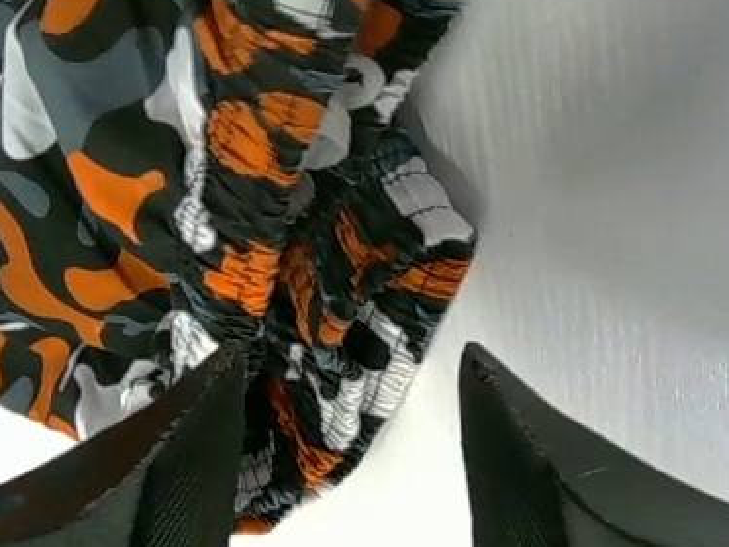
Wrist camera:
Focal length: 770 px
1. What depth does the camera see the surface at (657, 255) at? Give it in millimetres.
It's about 162 millimetres away.
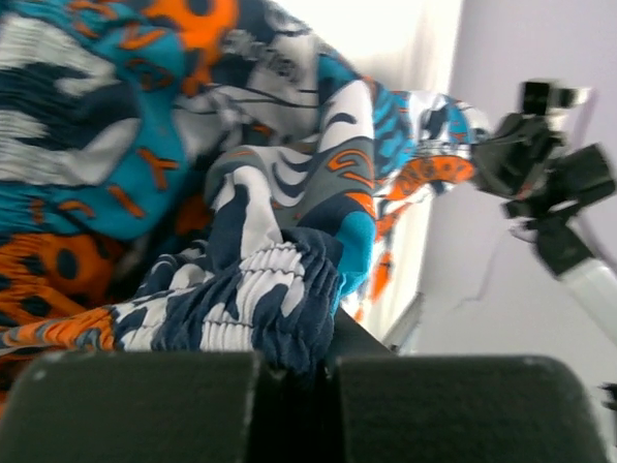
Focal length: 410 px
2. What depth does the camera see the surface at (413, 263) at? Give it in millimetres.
It's about 792 millimetres away.
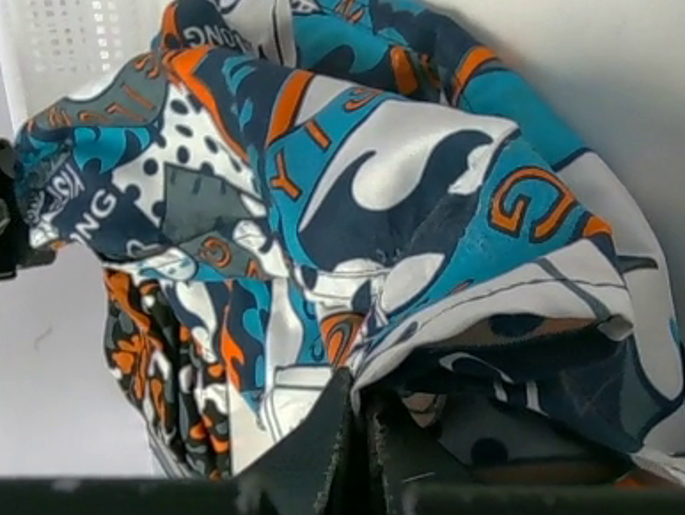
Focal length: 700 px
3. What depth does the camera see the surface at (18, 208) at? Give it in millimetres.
It's about 483 millimetres away.
